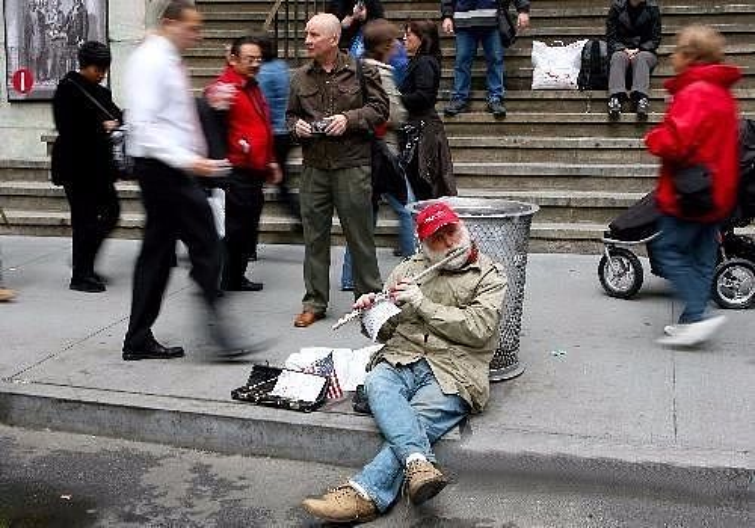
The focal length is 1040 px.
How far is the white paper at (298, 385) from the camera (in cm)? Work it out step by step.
Opposite edges: (276, 382), (322, 391)
True span ≈ 22.9 cm
Apparent span = √((322 - 276)² + (391 - 382)²) = 47 px
Depth = focal length × true span / apparent span = 1040 × 22.9 / 47 = 506.7 cm
